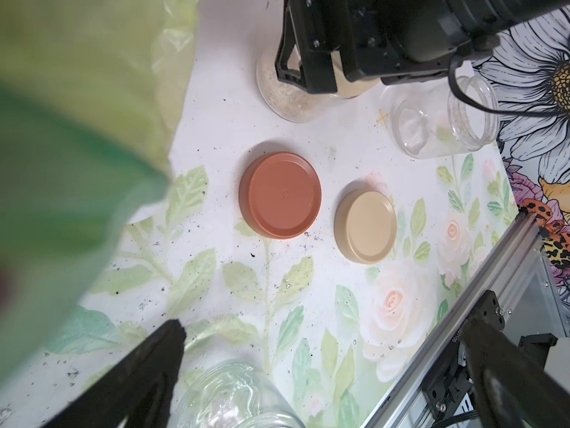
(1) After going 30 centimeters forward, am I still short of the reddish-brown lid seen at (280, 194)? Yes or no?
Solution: no
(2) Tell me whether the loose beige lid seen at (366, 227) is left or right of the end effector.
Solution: right
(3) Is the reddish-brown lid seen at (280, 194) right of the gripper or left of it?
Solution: left
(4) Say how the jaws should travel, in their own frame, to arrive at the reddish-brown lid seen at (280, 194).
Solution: left 47 millimeters, down 58 millimeters and forward 182 millimeters
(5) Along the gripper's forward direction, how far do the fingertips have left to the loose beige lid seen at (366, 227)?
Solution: 214 millimeters
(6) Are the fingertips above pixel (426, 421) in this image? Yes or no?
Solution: yes
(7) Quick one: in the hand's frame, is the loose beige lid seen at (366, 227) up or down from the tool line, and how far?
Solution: down 118 millimeters
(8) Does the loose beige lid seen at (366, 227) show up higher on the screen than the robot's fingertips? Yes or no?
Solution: yes
